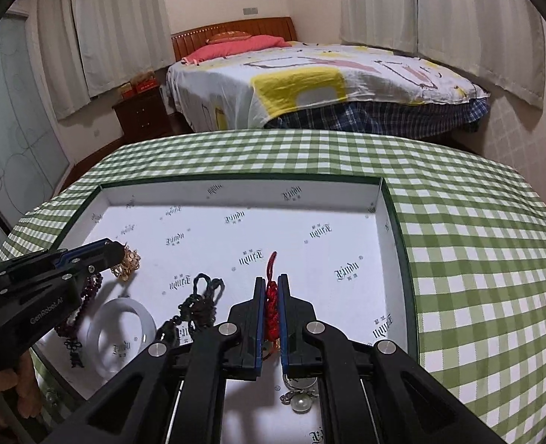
the pearl brooch at (x=300, y=400) range from camera	89 mm
estimated depth of the surface at (x=448, y=239)	161 mm
the surface at (x=424, y=324) z distance from camera	118 mm
depth of the surface at (x=382, y=53)	1014 mm
depth to the surface at (x=102, y=329)	134 mm
more remote of the surface at (x=118, y=109) and the surface at (x=132, y=304)	the surface at (x=118, y=109)
the surface at (x=413, y=131) range from camera	639 mm
